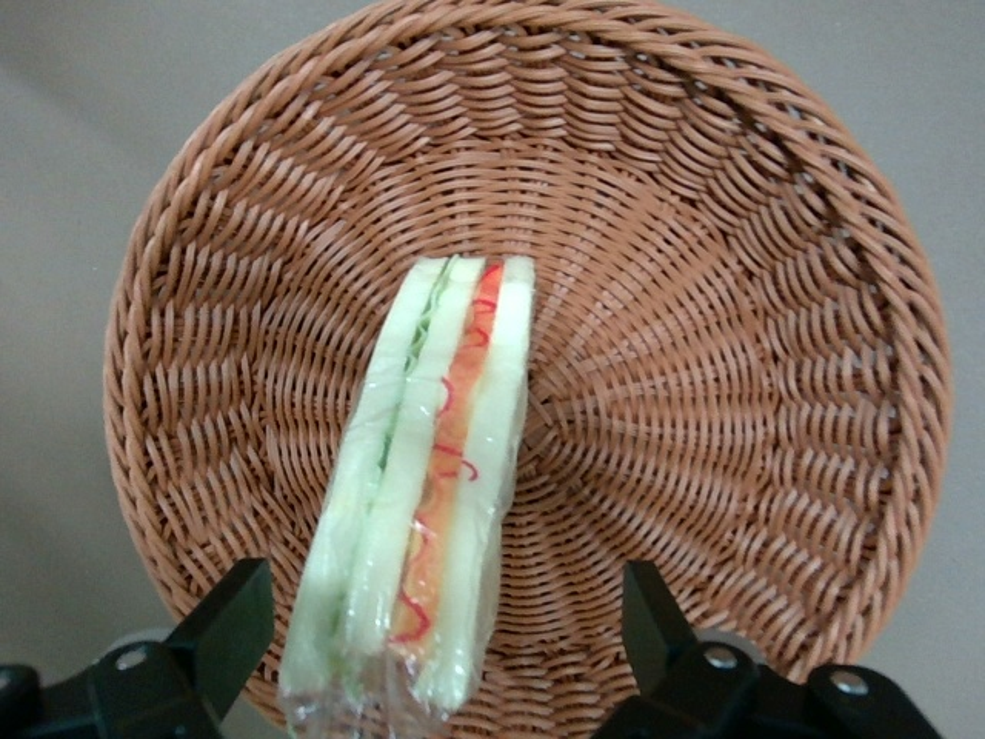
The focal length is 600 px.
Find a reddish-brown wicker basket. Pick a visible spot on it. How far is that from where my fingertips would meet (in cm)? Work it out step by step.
Where the fingertips would meet: pixel (452, 568), depth ≈ 16.3 cm
Reddish-brown wicker basket: pixel (722, 277), depth ≈ 23.2 cm
Ahead = object depth - fingertip depth = 23.2 - 16.3 = 6.9 cm
Right of the fingertips ≈ 10.0 cm
Down from the fingertips ≈ -9.1 cm
Distance = √(ahead² + right² + down²) = √(6.9² + 10.0² + (-9.1)²) = 15.2 cm
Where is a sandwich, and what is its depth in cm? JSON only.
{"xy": [439, 493], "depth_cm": 16.6}
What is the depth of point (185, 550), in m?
0.235
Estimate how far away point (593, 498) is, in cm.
25.0
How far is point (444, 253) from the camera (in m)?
0.238
